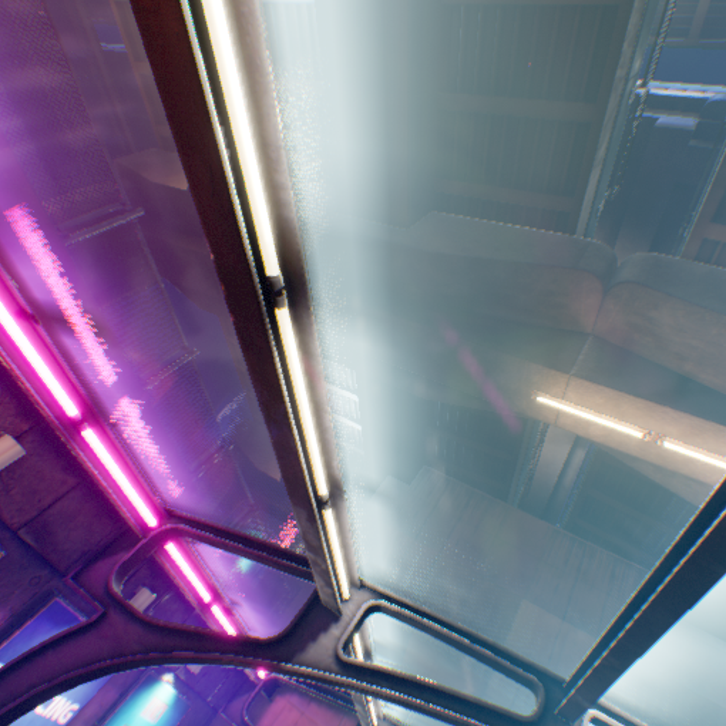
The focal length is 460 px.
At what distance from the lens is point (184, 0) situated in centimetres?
189

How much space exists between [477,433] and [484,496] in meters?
2.65

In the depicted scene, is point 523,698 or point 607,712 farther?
point 523,698

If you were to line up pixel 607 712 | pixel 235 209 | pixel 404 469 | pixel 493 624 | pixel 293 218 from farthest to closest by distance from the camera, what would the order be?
pixel 404 469 > pixel 493 624 > pixel 607 712 > pixel 293 218 > pixel 235 209

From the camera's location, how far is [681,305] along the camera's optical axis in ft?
26.1

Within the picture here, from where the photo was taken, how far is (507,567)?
1453cm

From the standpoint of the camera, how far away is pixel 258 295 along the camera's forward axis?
2.70 metres

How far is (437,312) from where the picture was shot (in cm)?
1073

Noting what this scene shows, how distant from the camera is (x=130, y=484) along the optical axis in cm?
620

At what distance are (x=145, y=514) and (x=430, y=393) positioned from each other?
307 inches

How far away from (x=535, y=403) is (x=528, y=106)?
6067 millimetres

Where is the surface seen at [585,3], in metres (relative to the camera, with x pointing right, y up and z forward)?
(3.87, 6.16, 7.96)

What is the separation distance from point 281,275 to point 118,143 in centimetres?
2944

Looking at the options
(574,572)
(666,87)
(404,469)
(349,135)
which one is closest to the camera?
(349,135)

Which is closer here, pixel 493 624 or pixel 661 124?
pixel 493 624

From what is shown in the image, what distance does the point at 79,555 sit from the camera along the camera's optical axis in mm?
7129

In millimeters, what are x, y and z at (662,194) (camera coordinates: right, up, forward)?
(13472, 7491, 19928)

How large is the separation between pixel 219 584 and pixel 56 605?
4010mm

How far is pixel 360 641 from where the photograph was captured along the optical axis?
7.24m

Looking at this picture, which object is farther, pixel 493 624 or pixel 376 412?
pixel 376 412

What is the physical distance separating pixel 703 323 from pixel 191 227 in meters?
13.6

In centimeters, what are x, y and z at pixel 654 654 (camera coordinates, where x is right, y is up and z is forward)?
(847, -846, 1216)

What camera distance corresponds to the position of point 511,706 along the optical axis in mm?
11582
